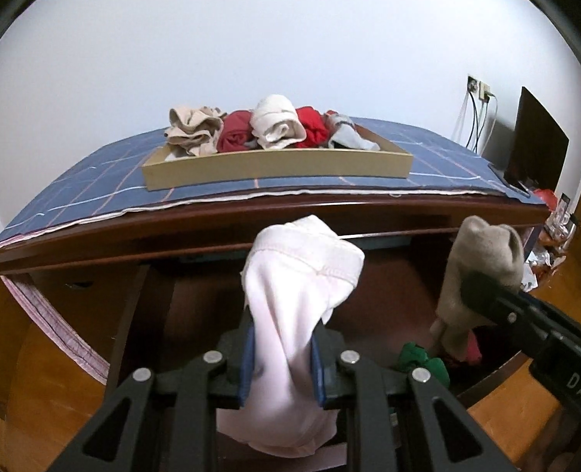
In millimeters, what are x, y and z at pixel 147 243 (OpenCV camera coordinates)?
(-130, 5, 188)

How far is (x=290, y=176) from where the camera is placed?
0.226 meters

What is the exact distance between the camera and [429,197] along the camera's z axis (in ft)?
0.716

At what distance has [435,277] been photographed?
315 millimetres

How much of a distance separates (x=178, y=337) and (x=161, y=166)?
187mm

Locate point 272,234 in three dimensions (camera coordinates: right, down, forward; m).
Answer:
(-0.009, -0.001, 0.124)

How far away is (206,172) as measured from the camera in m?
0.210

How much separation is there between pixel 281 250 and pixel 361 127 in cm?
32.2

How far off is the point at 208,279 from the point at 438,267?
33.9 centimetres

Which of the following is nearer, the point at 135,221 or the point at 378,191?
the point at 135,221

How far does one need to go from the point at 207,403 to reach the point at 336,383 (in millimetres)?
41

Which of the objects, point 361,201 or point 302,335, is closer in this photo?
point 302,335

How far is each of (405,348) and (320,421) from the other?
0.530 feet

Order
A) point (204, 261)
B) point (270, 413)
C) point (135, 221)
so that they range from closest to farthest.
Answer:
1. point (270, 413)
2. point (135, 221)
3. point (204, 261)

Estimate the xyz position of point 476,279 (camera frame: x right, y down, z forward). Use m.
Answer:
(0.095, 0.020, 0.091)

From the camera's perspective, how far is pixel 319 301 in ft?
0.338

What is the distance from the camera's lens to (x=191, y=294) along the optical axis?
282 millimetres

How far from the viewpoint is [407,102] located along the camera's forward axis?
64.8 centimetres

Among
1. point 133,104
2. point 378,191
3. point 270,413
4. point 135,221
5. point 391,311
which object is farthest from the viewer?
point 133,104

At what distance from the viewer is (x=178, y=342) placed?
0.226m

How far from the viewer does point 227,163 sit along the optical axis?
209mm

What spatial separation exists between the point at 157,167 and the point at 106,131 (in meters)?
0.628

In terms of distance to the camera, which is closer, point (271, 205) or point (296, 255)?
point (296, 255)
